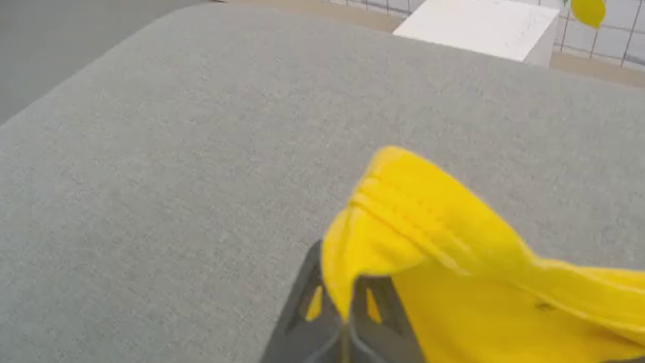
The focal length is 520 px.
depth of the point at (x=157, y=285) (mm)	303
camera distance difference the point at (x=148, y=127) vs the point at (x=258, y=163) (mm)	59
the point at (x=82, y=9) camera range (mm)	1504
the point at (x=522, y=117) distance from viewpoint (mm)	358
est. distance the point at (x=94, y=243) to the point at (x=178, y=126) (mm)	117
the point at (x=178, y=126) depth value (mm)	410
camera-to-point at (x=94, y=243) distance (mm)	336
